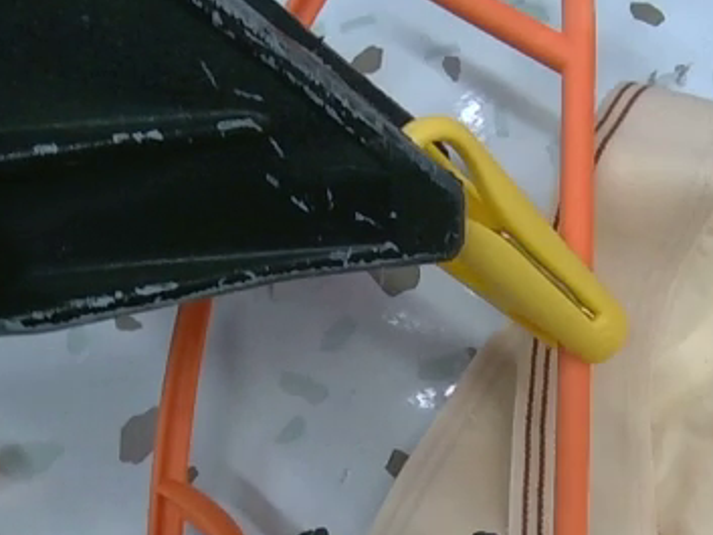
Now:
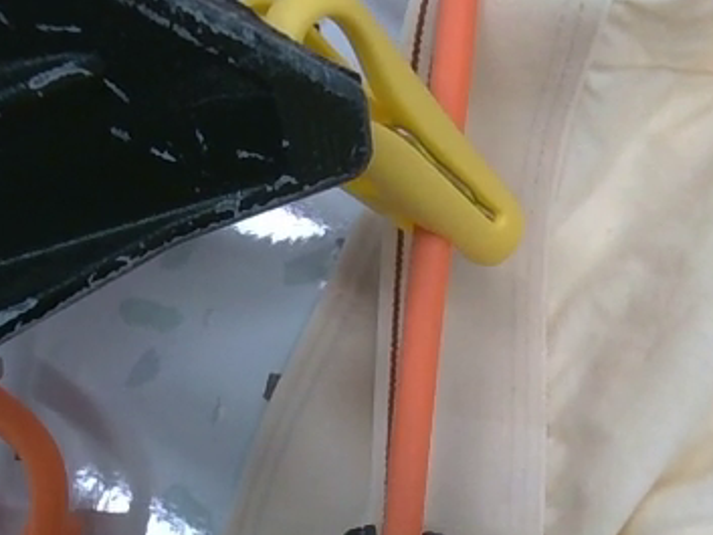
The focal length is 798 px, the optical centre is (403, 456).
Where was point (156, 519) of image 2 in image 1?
out of view
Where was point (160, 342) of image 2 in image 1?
[310, 410]
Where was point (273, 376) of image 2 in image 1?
[399, 453]
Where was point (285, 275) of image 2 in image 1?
[419, 371]
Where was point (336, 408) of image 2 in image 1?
[450, 485]
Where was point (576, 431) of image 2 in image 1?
[660, 529]
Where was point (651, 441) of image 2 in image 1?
out of view
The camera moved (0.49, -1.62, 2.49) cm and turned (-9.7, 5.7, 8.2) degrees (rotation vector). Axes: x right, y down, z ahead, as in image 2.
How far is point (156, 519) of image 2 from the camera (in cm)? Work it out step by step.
Same point in image 1: out of view, so can't triangulate
Depth ≈ 17.2 cm
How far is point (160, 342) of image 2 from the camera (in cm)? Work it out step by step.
Same point in image 1: (310, 410)
Lens distortion: small
Corrected for the turn = (310, 410) rotated by (9.7, -5.7, -8.2) degrees = (209, 290)
Disparity in y = 290 - 342 = -52 px
Pixels from centre = 290 - 456 = -166 px
Depth = (focal length × move down - pixels from centre × move ahead) / disparity = (798 × (-1.62) - (-166) × 2.49) / (-52) = (-1292.76 - (-413.34)) / (-52) = -879.42 / (-52) = 16.9 cm
